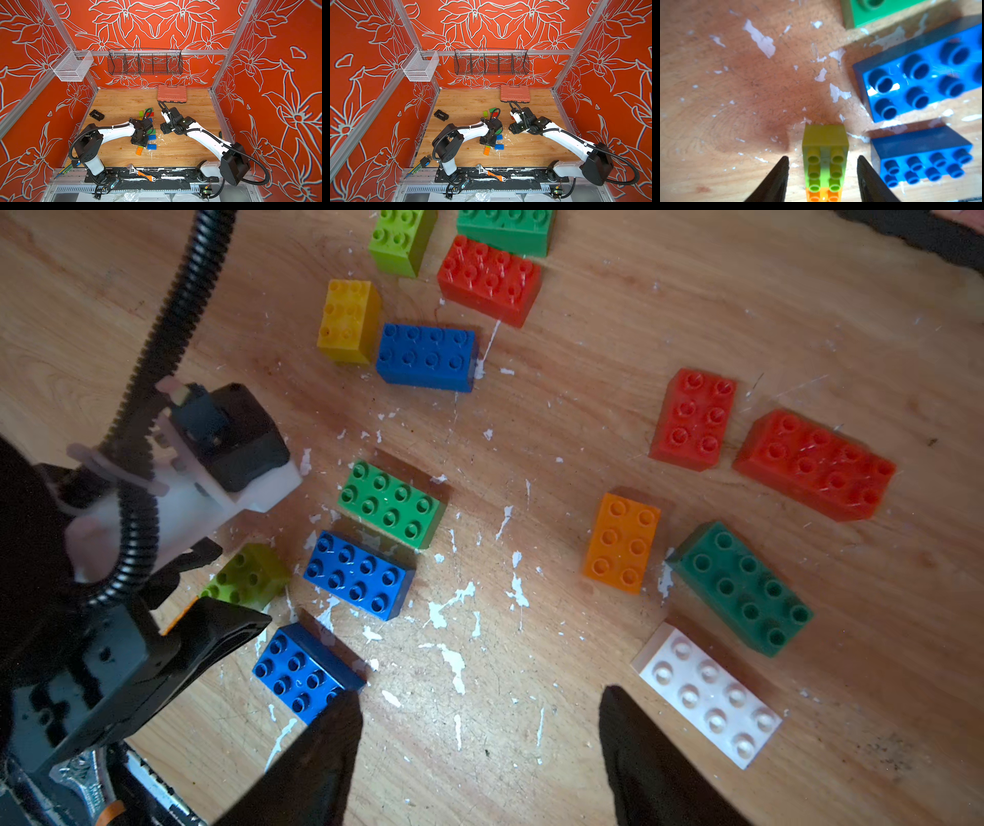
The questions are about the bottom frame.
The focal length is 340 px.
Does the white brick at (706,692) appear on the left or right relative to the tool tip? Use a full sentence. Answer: The lateral correction needed for the white brick at (706,692) is to the right.
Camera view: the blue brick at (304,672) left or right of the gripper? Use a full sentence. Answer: With the gripper as reference, the blue brick at (304,672) sits to the left.
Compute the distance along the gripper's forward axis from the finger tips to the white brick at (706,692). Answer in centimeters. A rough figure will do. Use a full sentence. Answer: The approach-axis offset between the TCP and the white brick at (706,692) is 6 centimeters.
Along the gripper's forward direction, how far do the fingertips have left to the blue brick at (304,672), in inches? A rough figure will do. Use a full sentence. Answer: Ignoring sideways offset, the blue brick at (304,672) is ahead of the fingertips along the tool axis by 4 inches.
